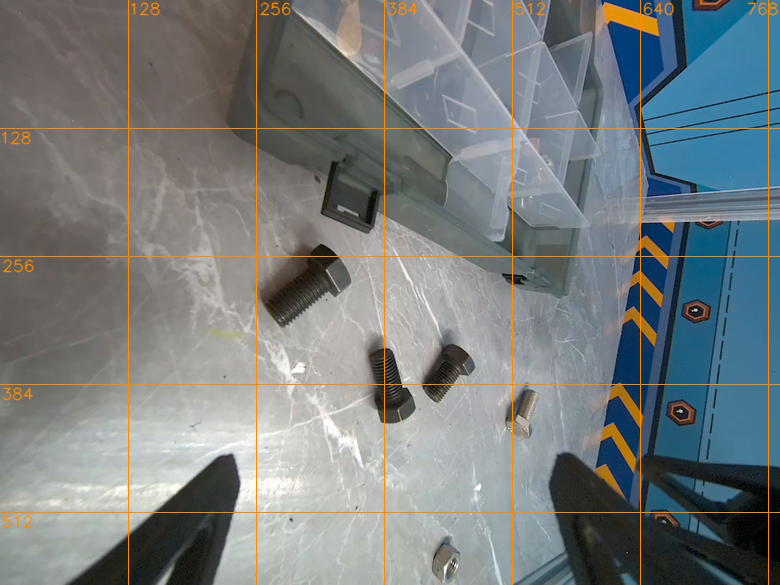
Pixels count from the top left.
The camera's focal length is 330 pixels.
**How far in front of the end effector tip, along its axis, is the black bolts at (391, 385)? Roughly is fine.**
about 96 millimetres

